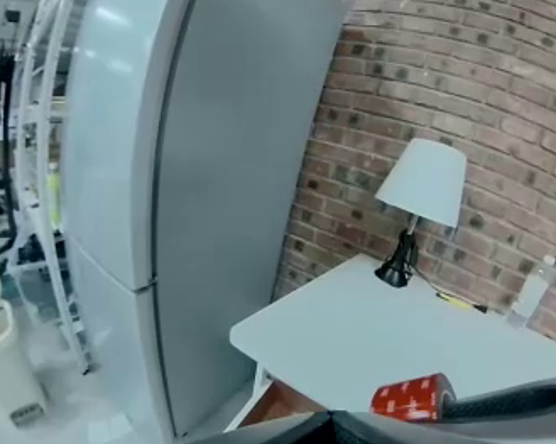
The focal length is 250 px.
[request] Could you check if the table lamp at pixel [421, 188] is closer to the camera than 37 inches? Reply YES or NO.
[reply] YES
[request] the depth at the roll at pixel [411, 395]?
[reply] 3.9 inches
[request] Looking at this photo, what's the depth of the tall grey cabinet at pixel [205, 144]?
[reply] 20.6 inches
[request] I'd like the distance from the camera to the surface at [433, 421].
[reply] 3.1 inches
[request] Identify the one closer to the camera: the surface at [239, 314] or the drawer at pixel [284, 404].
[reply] The drawer at pixel [284, 404]
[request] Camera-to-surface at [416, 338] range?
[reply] 15.2 inches
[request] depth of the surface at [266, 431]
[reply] 2.8 inches
